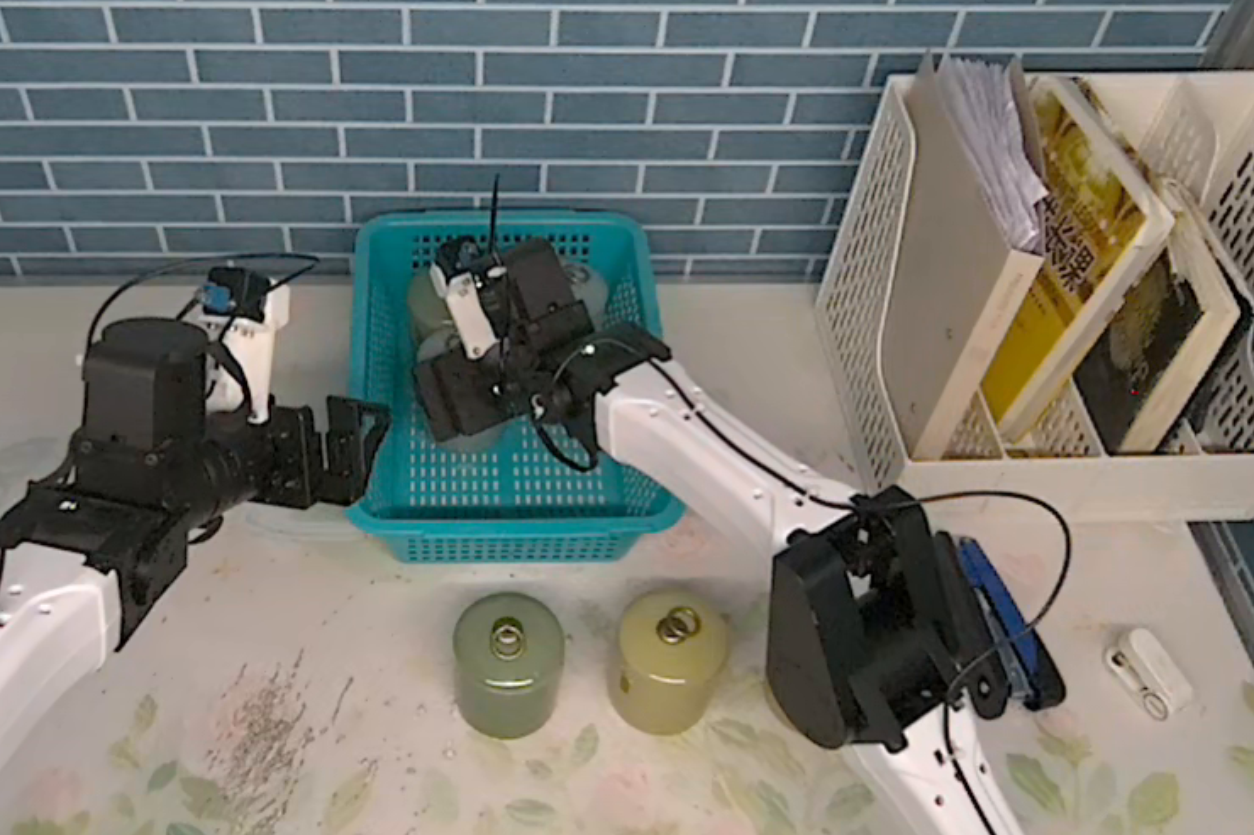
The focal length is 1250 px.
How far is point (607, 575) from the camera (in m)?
1.027
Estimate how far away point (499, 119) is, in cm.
112.1
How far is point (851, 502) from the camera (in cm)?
69.4
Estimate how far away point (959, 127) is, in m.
0.920
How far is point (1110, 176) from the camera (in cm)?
94.0
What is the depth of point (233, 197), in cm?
119.9
